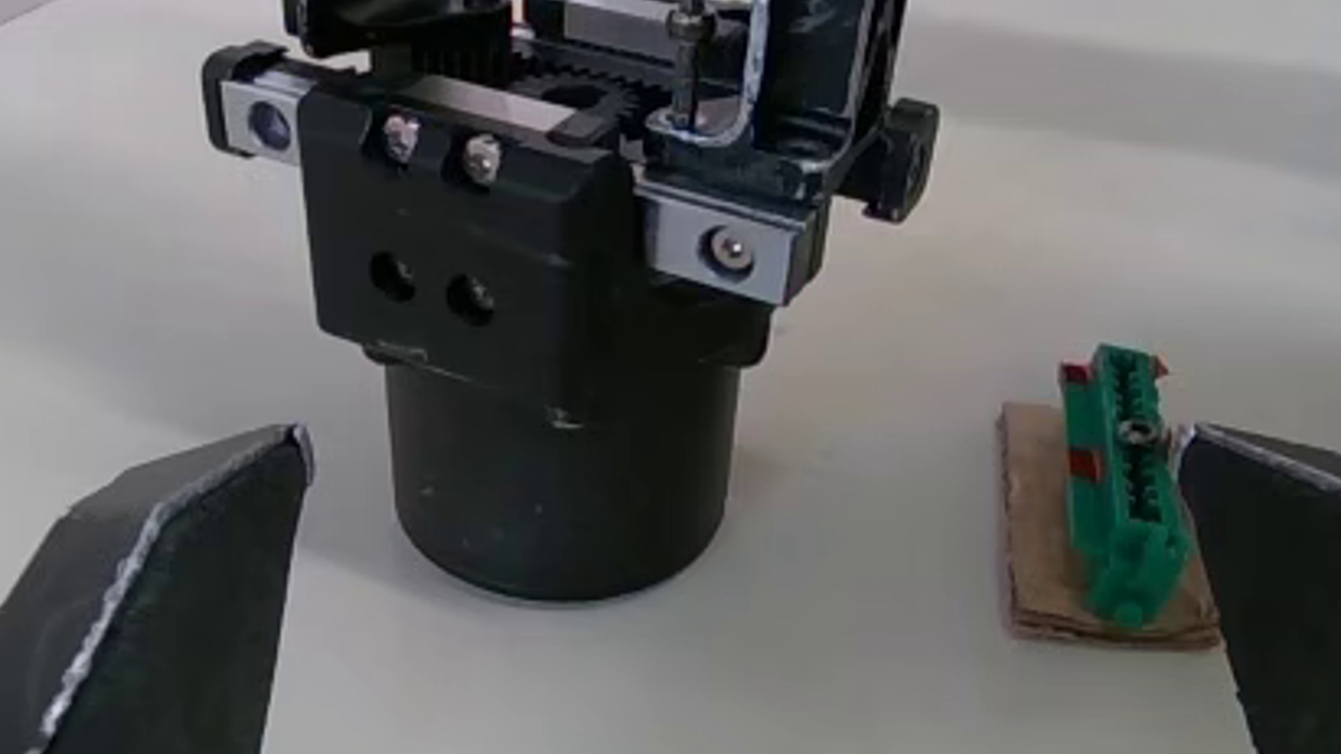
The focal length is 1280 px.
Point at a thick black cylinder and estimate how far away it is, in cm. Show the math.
Location: (533, 507)
Opposite edges: (397, 484), (727, 480)
Size in pixels = sqrt((727 - 397)^2 + (484 - 480)^2) = 330 px
Real size: about 4.4 cm
Distance = focal length * real size / size in pixels = 1280 * 4.4 / 330 = 17.1 cm
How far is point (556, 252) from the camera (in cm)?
12.7
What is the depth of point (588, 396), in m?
0.139
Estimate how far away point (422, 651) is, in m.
0.167
